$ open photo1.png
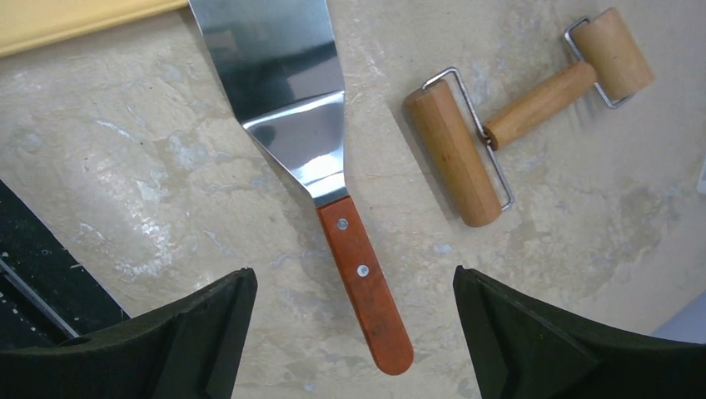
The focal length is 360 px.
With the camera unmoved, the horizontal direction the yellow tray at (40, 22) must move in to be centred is right.
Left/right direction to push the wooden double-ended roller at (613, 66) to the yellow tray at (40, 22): left.
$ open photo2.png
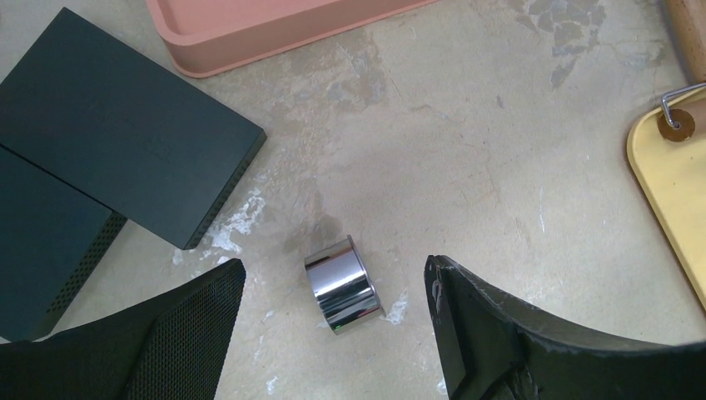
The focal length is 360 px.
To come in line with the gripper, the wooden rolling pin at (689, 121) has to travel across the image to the left.
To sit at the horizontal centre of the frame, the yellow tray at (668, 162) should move left.
